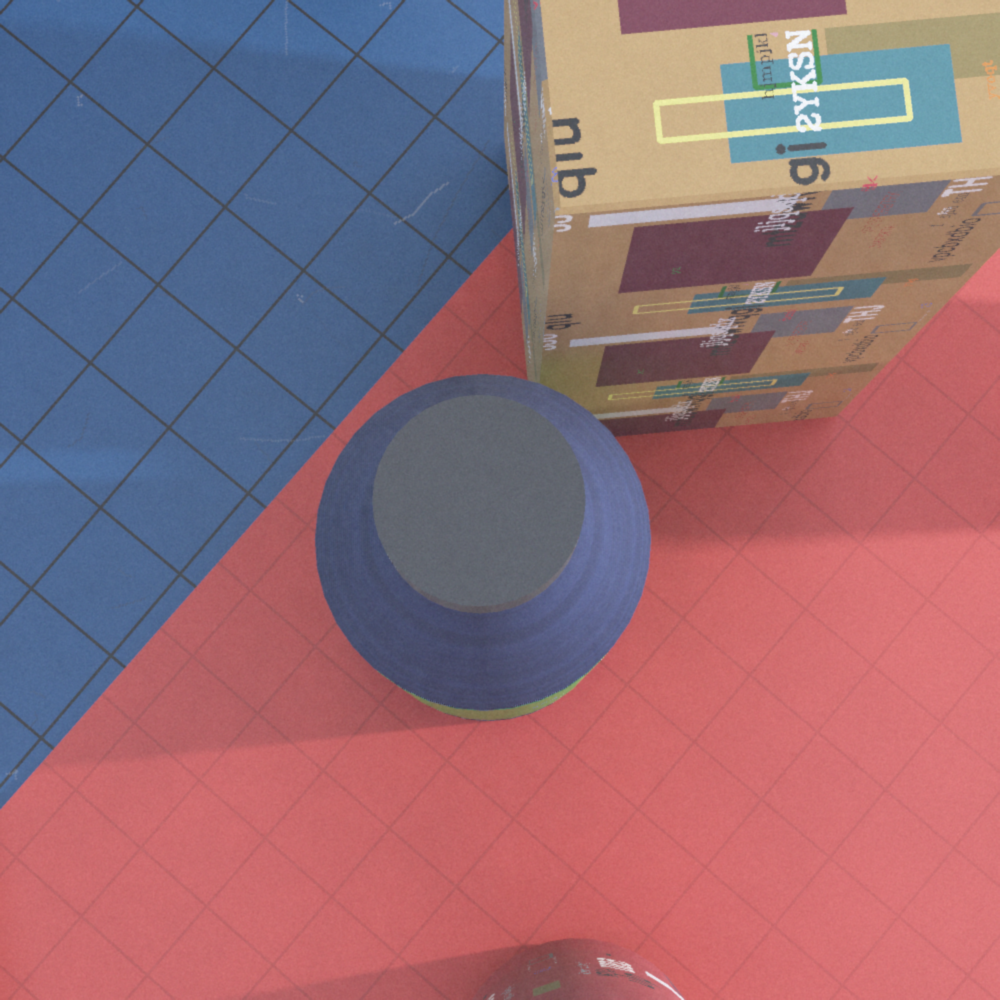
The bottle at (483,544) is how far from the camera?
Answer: 26.8cm.
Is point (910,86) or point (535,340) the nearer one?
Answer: Point (910,86).
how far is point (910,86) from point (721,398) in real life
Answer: 14.8cm.
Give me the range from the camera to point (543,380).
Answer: 35.8cm.
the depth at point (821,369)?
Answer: 37.3cm.
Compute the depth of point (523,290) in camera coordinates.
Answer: 40.3cm.
